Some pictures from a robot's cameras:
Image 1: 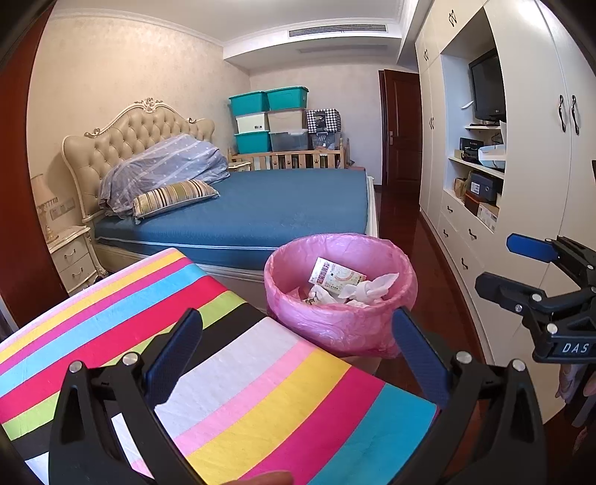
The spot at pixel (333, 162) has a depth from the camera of 2.97 meters.
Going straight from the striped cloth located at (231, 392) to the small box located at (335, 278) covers 0.27 meters.
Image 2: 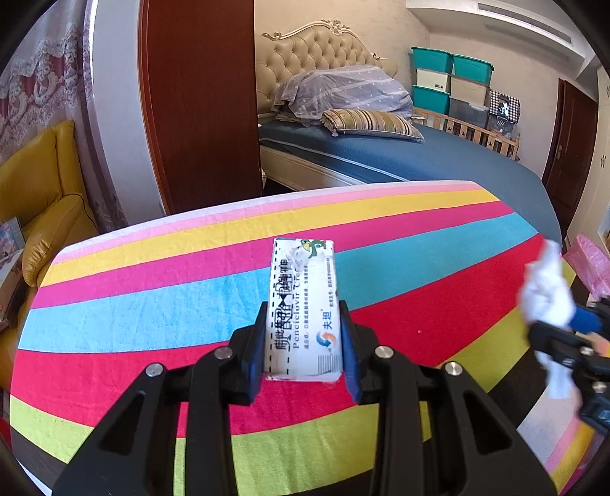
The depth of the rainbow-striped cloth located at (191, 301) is 0.17 meters.
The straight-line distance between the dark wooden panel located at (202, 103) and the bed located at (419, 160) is 0.86 meters.
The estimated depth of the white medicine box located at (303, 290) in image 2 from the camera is 0.11 meters.
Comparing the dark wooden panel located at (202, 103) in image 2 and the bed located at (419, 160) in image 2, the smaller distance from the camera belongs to the dark wooden panel.
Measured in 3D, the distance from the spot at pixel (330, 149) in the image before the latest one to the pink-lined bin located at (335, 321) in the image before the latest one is 3.10 meters.
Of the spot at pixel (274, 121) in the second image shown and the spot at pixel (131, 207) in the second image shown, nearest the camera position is the spot at pixel (131, 207) in the second image shown.
